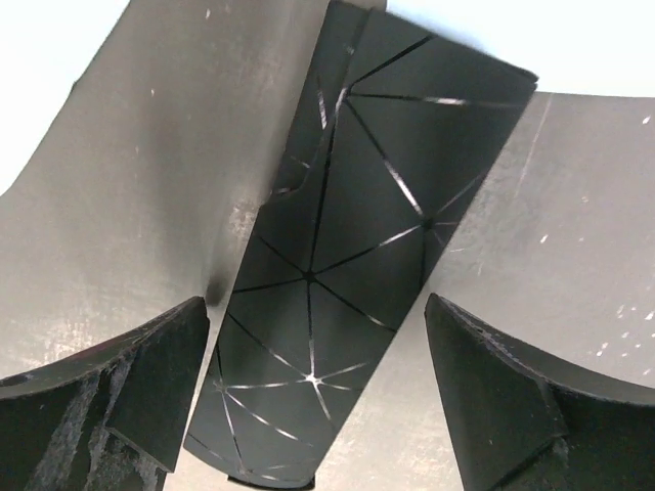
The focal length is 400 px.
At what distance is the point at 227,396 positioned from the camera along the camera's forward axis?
13.7 cm

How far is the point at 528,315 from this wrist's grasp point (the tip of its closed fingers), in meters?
0.086

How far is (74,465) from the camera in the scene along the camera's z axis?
0.224 feet

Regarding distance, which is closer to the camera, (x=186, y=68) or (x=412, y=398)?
(x=186, y=68)

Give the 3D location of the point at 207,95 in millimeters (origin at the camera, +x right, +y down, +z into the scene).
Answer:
(-36, -47, 121)

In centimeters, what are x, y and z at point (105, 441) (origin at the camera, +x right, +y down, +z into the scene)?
(-4.4, 3.8, 7.8)

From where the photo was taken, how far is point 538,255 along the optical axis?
0.149 metres

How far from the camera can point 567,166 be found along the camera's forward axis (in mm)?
134

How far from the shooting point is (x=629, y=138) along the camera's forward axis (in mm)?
130

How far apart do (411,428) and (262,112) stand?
155 mm

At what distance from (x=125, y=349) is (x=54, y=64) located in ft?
0.286

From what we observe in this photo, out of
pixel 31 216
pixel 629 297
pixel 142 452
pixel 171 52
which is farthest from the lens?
pixel 629 297

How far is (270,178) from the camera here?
13.3 cm

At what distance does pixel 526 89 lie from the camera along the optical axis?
0.093 meters

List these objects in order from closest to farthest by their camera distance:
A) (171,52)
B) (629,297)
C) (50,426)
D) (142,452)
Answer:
(50,426) < (142,452) < (171,52) < (629,297)

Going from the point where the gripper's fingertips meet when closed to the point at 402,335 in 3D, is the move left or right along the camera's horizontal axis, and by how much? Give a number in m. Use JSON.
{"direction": "right", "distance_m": 0.034}

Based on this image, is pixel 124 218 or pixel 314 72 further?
pixel 124 218

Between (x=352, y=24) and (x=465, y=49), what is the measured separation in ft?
0.084

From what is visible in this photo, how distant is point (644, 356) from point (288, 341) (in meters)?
0.159

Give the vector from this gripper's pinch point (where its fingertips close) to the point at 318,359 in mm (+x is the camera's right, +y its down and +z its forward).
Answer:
(1, 15, -22)

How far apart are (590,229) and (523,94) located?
0.077 m

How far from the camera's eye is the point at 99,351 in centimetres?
9.2

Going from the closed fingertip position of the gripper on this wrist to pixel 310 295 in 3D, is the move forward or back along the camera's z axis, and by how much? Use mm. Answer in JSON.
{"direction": "back", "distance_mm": 33}

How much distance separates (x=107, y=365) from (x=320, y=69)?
0.080 m

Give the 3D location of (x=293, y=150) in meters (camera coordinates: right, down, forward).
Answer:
(-0.009, -0.025, 0.103)

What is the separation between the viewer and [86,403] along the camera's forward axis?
0.071m
